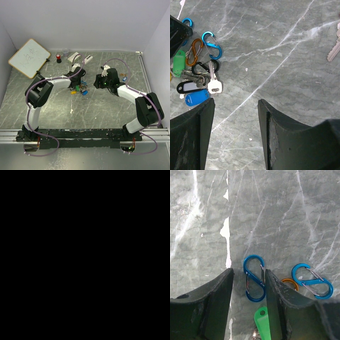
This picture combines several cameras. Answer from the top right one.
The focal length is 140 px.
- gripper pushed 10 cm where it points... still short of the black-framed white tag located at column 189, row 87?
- Nope
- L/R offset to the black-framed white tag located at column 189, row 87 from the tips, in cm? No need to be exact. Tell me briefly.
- Around 9 cm to the left.
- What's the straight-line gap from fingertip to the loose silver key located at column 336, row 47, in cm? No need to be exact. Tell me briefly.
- About 15 cm straight-line.
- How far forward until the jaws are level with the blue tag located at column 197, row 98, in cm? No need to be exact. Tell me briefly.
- 5 cm in the pointing direction.
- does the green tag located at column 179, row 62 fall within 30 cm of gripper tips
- Yep
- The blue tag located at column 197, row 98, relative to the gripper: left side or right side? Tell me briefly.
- Left for the blue tag located at column 197, row 98.
